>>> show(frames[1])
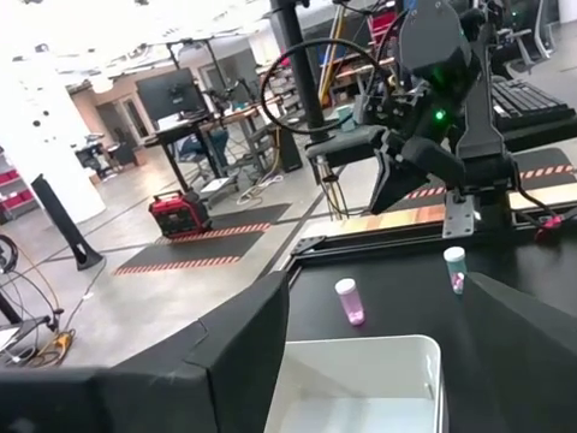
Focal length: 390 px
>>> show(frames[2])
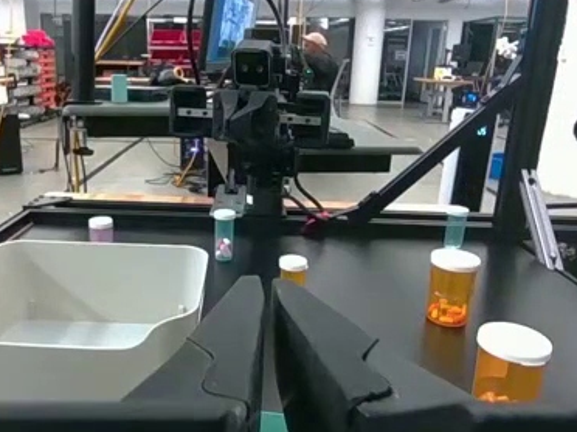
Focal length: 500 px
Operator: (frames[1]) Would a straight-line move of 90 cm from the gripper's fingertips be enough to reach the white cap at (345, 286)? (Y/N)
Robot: Y
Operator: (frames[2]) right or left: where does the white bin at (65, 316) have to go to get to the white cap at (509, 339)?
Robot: right
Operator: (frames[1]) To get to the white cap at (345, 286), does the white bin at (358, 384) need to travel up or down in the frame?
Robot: up
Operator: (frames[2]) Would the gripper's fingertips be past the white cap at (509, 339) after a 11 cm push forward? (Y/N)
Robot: N
